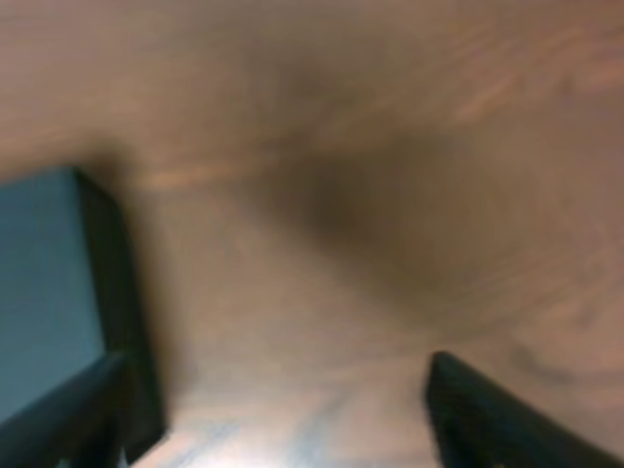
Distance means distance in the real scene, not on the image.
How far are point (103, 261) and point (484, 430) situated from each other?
0.248 metres

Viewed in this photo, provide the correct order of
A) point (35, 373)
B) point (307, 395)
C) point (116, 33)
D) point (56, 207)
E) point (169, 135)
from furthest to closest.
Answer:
point (116, 33) > point (169, 135) > point (307, 395) > point (56, 207) > point (35, 373)

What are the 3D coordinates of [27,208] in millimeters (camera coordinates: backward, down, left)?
(-246, -16, 176)

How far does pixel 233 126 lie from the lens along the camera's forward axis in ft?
1.162

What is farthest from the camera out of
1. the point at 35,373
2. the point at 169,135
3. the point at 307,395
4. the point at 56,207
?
the point at 169,135

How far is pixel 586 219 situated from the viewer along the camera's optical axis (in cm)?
34.3

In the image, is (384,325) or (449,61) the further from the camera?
(449,61)

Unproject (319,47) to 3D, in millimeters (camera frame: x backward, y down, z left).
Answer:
(-377, -166, -6)

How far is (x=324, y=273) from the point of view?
32.5cm

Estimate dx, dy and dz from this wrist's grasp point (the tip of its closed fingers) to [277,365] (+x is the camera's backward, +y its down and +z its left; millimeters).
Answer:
(-212, 62, 17)

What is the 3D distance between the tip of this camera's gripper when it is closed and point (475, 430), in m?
0.041

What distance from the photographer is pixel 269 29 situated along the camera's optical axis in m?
0.380

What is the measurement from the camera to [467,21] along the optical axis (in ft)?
1.271

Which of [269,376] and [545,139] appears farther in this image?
[545,139]

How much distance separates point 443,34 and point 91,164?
12.92 inches

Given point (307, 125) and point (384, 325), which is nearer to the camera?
point (384, 325)

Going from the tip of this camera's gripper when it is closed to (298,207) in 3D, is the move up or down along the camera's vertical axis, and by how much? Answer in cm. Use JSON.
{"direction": "up", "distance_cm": 5.6}

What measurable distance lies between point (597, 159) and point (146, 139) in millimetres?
371

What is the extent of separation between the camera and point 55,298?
0.233 m

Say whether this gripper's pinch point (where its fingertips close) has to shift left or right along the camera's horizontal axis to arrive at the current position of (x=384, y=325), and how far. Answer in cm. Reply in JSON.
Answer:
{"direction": "right", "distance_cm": 6.0}

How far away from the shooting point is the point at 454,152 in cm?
35.4

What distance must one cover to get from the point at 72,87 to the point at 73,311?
0.759ft

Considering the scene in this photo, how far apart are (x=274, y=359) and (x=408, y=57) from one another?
27.9 centimetres

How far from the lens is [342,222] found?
0.336 m

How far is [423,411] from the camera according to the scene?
303 mm

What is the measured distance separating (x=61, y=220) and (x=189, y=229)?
10.1cm

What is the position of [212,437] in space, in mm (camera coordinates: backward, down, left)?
(-292, 144, 71)
